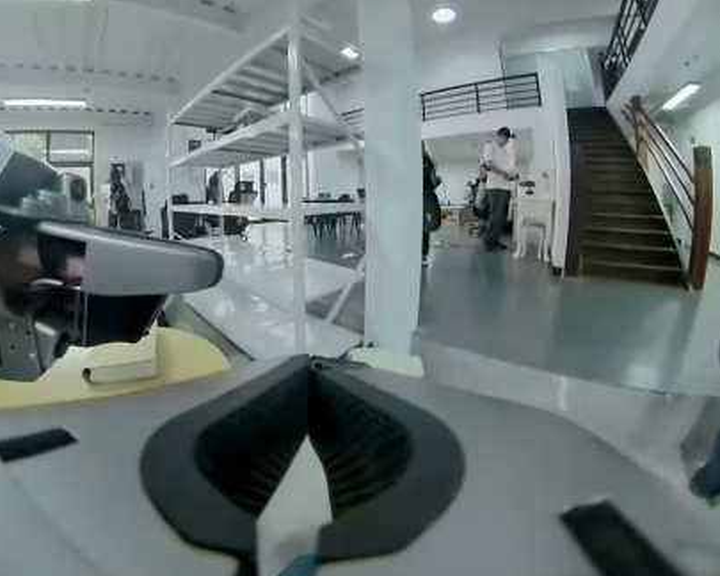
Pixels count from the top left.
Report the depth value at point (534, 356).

approximately 139.4 cm

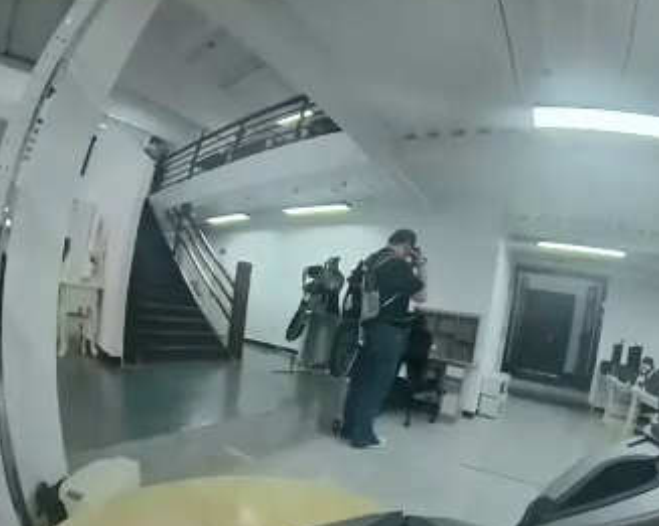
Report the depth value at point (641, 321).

approximately 349.9 cm

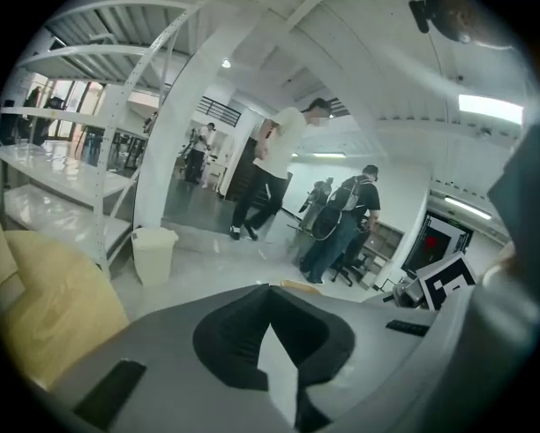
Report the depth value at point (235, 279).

approximately 131.3 cm

